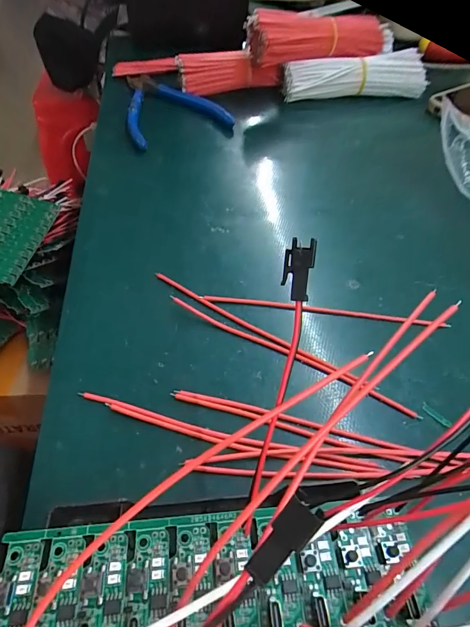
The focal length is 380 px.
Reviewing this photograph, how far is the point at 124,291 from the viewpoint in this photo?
0.24 meters

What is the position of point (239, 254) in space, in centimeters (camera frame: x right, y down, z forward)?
(0.3, -4.0, 25.7)

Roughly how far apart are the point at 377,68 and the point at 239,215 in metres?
0.24

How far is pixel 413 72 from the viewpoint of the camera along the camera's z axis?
398 millimetres

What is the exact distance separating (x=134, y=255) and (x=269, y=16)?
281 millimetres

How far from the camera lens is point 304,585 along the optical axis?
0.12 meters

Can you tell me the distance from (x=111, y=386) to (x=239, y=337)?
7.3 centimetres

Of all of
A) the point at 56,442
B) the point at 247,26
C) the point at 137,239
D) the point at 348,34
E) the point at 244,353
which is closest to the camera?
the point at 56,442

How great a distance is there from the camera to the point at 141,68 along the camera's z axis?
431 millimetres

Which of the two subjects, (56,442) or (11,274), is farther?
(11,274)

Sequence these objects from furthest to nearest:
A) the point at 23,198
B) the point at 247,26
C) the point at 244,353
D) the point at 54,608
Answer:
the point at 23,198 → the point at 247,26 → the point at 244,353 → the point at 54,608

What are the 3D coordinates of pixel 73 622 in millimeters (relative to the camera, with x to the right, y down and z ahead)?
(-50, 95, 117)

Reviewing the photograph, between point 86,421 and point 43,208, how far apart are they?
1.458ft

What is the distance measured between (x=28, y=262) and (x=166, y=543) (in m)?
0.46

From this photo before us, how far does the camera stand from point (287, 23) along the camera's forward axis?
0.37 meters

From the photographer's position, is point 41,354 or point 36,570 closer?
point 36,570

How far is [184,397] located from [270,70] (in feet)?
1.15

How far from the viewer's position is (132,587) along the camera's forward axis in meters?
0.12

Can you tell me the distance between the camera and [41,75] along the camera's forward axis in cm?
115.7

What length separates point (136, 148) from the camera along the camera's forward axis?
0.34 meters

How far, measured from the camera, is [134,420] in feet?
0.60

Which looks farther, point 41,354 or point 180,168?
point 41,354

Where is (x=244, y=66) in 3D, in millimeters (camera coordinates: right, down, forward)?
(9, -240, 372)
